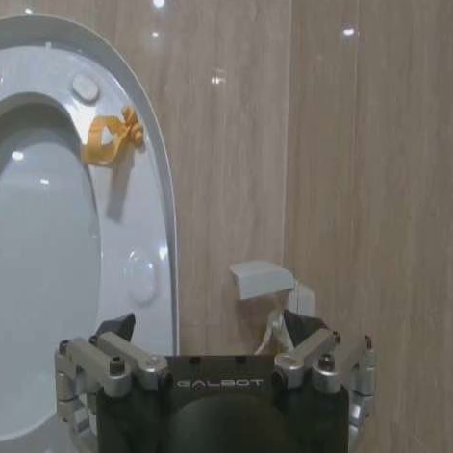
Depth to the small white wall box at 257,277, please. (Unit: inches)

24.4 inches

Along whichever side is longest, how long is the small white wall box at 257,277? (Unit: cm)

10.9 centimetres

